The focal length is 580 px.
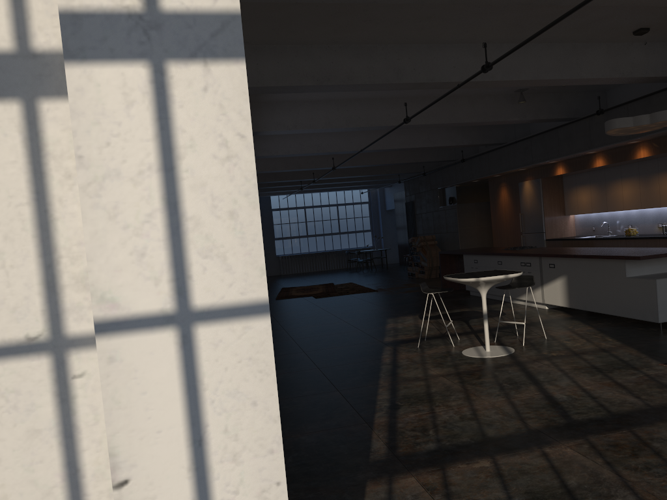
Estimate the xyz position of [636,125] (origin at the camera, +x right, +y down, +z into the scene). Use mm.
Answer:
(3690, -1820, 7643)

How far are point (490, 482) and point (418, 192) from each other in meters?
16.5

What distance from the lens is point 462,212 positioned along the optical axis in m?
16.7

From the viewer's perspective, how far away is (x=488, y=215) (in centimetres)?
1688

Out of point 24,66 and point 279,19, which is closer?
point 24,66

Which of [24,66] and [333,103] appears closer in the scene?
[24,66]

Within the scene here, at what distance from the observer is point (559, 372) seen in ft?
18.9

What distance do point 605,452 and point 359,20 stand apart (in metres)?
5.11

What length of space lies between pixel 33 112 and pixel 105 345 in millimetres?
599

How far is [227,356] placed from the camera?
141 centimetres

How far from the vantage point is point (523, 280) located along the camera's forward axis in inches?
296

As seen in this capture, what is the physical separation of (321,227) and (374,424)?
22.1m

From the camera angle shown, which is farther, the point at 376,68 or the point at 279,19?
the point at 376,68

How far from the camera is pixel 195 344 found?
54.6 inches

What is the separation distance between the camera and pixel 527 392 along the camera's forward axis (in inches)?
205

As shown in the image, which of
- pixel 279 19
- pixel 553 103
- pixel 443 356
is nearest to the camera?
pixel 279 19

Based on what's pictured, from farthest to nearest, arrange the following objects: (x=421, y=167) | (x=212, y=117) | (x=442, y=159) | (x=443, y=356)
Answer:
(x=421, y=167), (x=442, y=159), (x=443, y=356), (x=212, y=117)

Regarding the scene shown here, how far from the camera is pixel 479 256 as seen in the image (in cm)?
1189

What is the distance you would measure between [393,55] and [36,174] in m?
6.68

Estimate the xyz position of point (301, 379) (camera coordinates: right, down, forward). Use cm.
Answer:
(-62, 131, 642)

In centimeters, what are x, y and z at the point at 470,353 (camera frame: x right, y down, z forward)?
(136, 109, 696)

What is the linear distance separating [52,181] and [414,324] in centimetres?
826

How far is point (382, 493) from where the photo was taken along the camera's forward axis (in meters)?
3.47
